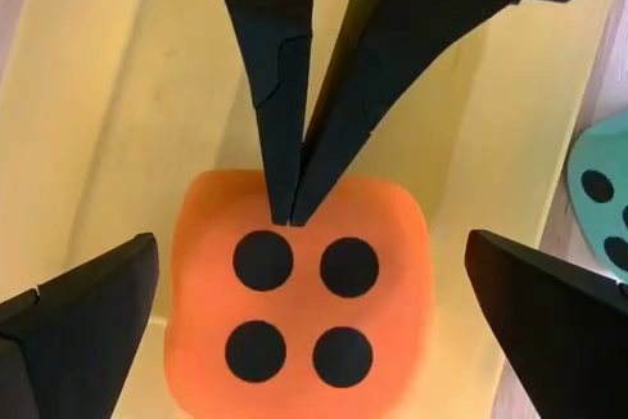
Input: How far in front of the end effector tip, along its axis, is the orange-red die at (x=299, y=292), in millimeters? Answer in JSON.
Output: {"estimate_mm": 9}
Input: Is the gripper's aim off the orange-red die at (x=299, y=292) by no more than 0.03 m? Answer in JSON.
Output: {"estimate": true}
